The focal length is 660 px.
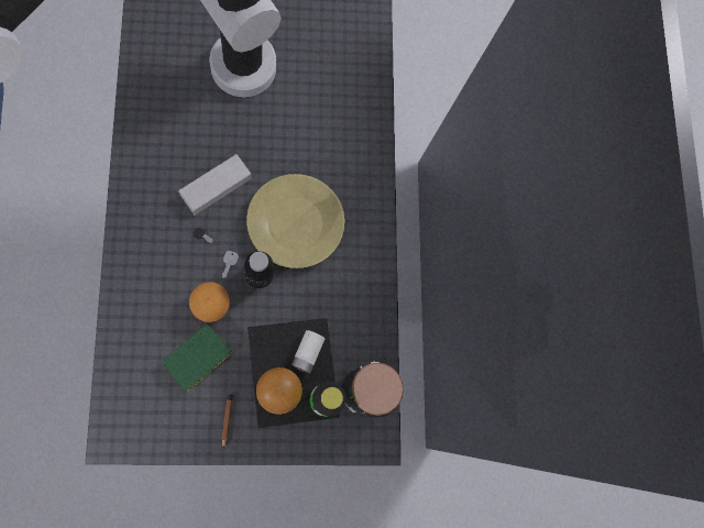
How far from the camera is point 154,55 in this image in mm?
1222

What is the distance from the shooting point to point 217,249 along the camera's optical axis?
3.790 feet

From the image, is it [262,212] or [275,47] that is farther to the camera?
[275,47]

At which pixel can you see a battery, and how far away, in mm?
(308, 351), 1039 mm

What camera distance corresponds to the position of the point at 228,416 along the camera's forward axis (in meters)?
1.086

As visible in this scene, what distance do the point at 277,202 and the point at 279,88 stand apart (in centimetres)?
22.6

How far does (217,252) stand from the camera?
1.154 metres

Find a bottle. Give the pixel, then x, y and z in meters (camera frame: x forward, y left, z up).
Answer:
[259, 270], at (1.048, 0.148, -0.010)

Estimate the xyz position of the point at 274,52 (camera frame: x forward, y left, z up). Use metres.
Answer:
(1.218, 0.143, 0.390)

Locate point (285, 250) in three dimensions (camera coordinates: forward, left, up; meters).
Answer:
(1.164, 0.117, 0.024)

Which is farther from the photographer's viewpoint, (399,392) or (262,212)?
(262,212)

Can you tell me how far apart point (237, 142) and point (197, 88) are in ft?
0.424

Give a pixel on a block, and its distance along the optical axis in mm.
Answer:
(215, 184), 1153 mm

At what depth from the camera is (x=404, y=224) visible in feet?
7.082

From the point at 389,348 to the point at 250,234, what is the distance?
1.021 ft

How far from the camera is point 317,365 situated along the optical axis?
1.069m

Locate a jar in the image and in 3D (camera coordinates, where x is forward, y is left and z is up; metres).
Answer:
(373,389), at (1.001, -0.032, -0.189)

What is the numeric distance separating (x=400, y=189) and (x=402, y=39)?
0.550 m

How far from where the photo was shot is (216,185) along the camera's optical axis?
1153mm

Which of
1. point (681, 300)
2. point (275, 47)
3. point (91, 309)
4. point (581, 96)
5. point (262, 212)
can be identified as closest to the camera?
point (681, 300)

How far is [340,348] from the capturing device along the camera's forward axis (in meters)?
1.144
